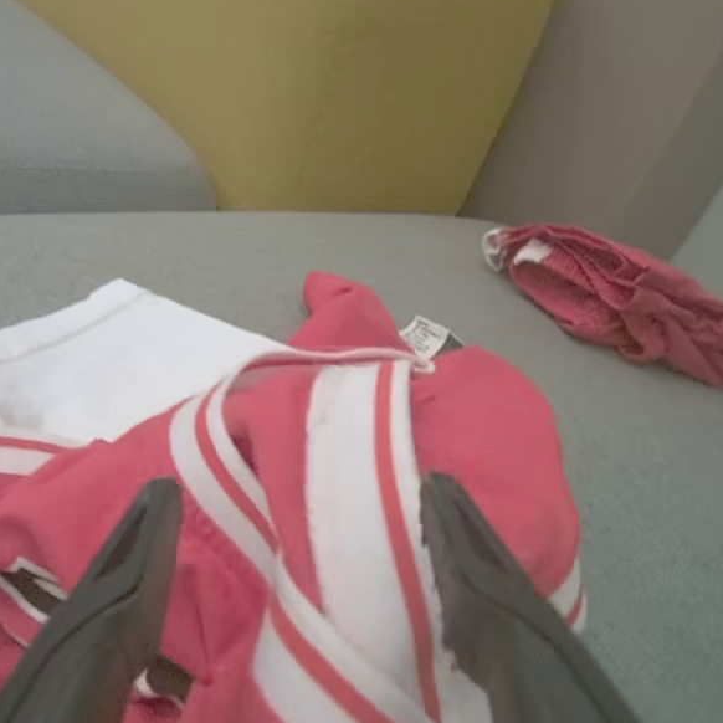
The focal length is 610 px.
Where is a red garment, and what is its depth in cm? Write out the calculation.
Pixel: (624, 301)
Edge pixels: (602, 345), (644, 251)
Apparent size = sqrt((644 - 602)^2 + (345 - 251)^2) = 103 px
Real size ≈ 6.7 cm
Distance from the camera = focal length * real size / apparent size = 610 * 6.7 / 103 = 39.7 cm
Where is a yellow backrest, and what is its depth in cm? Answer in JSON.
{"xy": [331, 75], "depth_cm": 56.1}
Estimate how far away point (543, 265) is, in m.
0.431
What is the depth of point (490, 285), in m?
0.454
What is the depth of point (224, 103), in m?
0.641
